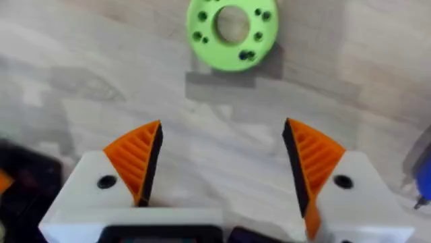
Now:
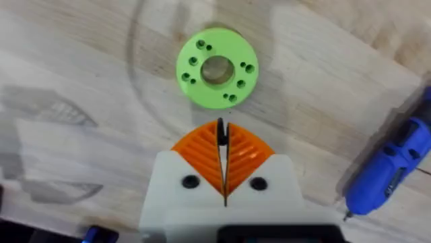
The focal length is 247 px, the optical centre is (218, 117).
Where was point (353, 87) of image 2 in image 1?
[415, 27]
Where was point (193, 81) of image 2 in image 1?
[205, 40]
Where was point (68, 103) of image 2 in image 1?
[98, 79]
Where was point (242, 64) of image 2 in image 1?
[257, 11]
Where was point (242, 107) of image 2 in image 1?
[268, 68]
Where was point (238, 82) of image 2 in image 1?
[256, 35]
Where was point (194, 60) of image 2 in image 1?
[205, 15]
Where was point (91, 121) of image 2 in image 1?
[120, 96]
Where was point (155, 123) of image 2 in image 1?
[177, 93]
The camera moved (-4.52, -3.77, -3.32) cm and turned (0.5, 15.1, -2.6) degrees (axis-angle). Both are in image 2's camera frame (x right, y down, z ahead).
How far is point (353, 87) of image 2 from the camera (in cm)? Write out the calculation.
Same point in image 1: (415, 27)
Lens distortion: small
With the camera's turn undone = (415, 27) rotated by (-0.5, -15.1, 2.6) degrees = (328, 49)
Disparity in y = 49 − 87 = -38 px
Pixels from centre = 49 − 117 = -68 px
Depth = (focal length × move down − pixels from centre × move ahead) ÷ disparity = (247 × (-3.77) − (-68) × (-3.32)) ÷ (-38) = (-931.19 − 225.76) ÷ (-38) = -1156.95 ÷ (-38) = 30.4 cm
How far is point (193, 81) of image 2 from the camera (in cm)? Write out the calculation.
Same point in image 1: (205, 40)
Lens distortion: small
With the camera's turn undone = (205, 40) rotated by (-0.5, -15.1, 2.6) degrees = (141, 37)
Disparity in x = 141 − 193 = -52 px
Pixels from centre = 141 − 218 = -77 px
Depth = (focal length × move right − pixels from centre × move ahead) ÷ disparity = (247 × (-4.52) − (-77) × (-3.32)) ÷ (-52) = (-1116.44 − 255.64) ÷ (-52) = -1372.08 ÷ (-52) = 26.4 cm
